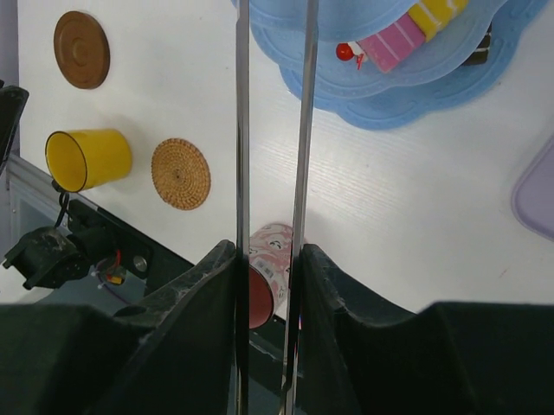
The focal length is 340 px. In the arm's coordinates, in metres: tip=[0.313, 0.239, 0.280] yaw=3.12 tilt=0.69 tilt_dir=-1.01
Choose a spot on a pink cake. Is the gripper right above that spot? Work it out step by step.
Pink cake: at (387, 47)
Where the gripper would land: (372, 156)
Error right in the picture ≈ 0.024 m
Error up in the picture ≈ 0.096 m
Picture right, in the arm's axes = (cos(yaw), sin(yaw)) = (cos(3.12), sin(3.12)) = (-1.000, 0.022)
Picture up, in the arm's axes = (-sin(yaw), cos(yaw)) = (-0.022, -1.000)
Move = error right * picture right + error up * picture up = 0.024 * (-1.000, 0.022) + 0.096 * (-0.022, -1.000) = (-0.026, -0.095) m
Goal = tip + move = (0.313, 0.239) + (-0.026, -0.095) = (0.287, 0.144) m
Distance to move = sqrt((-0.026)^2 + (-0.095)^2) = 0.098 m
Lined up (within 0.02 m)? 0.098 >= 0.02, so no
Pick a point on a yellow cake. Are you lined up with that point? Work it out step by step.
Yellow cake: at (431, 15)
Where the gripper would land: (372, 156)
Error right in the picture ≈ 0.049 m
Error up in the picture ≈ 0.113 m
Picture right, in the arm's axes = (cos(yaw), sin(yaw)) = (cos(3.12), sin(3.12)) = (-1.000, 0.022)
Picture up, in the arm's axes = (-sin(yaw), cos(yaw)) = (-0.022, -1.000)
Move = error right * picture right + error up * picture up = 0.049 * (-1.000, 0.022) + 0.113 * (-0.022, -1.000) = (-0.051, -0.112) m
Goal = tip + move = (0.313, 0.239) + (-0.051, -0.112) = (0.262, 0.127) m
Distance to move = sqrt((-0.051)^2 + (-0.112)^2) = 0.123 m
Lined up (within 0.02 m)? 0.123 >= 0.02, so no
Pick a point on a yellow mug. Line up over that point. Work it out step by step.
Yellow mug: at (85, 159)
Where the gripper would land: (372, 156)
Error right in the picture ≈ -0.363 m
Error up in the picture ≈ -0.018 m
Picture right, in the arm's axes = (cos(yaw), sin(yaw)) = (cos(3.12), sin(3.12)) = (-1.000, 0.022)
Picture up, in the arm's axes = (-sin(yaw), cos(yaw)) = (-0.022, -1.000)
Move = error right * picture right + error up * picture up = -0.363 * (-1.000, 0.022) + (-0.018) * (-0.022, -1.000) = (0.363, 0.010) m
Goal = tip + move = (0.313, 0.239) + (0.363, 0.010) = (0.676, 0.249) m
Distance to move = sqrt(0.363^2 + 0.010^2) = 0.363 m
Lined up to begin with (within 0.02 m)? 0.363 >= 0.02, so no
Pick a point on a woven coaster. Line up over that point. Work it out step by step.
Woven coaster: at (182, 177)
Where the gripper would land: (372, 156)
Error right in the picture ≈ -0.267 m
Error up in the picture ≈ -0.050 m
Picture right, in the arm's axes = (cos(yaw), sin(yaw)) = (cos(3.12), sin(3.12)) = (-1.000, 0.022)
Picture up, in the arm's axes = (-sin(yaw), cos(yaw)) = (-0.022, -1.000)
Move = error right * picture right + error up * picture up = -0.267 * (-1.000, 0.022) + (-0.050) * (-0.022, -1.000) = (0.268, 0.044) m
Goal = tip + move = (0.313, 0.239) + (0.268, 0.044) = (0.581, 0.283) m
Distance to move = sqrt(0.268^2 + 0.044^2) = 0.272 m
Lined up to begin with (within 0.02 m)? 0.272 >= 0.02, so no
